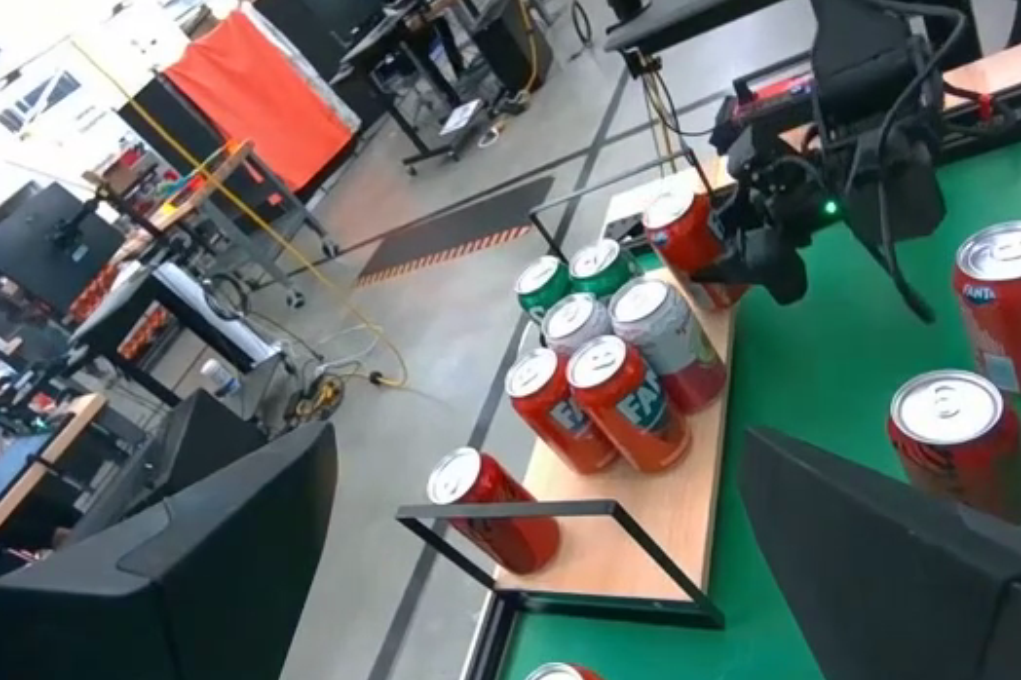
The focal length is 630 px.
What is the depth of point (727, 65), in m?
2.88
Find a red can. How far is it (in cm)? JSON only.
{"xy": [1018, 267], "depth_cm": 39.8}
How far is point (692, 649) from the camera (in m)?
0.48
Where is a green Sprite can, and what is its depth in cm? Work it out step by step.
Position in the image: (542, 285)
Opposite edges: (522, 304), (562, 267)
Apparent size = √((562 − 522)² + (304 − 267)²) = 54 px
Real size ≈ 5.6 cm
Depth = focal length × real size / apparent size = 630 × 5.6 / 54 = 65.3 cm
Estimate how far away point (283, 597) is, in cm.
8.5
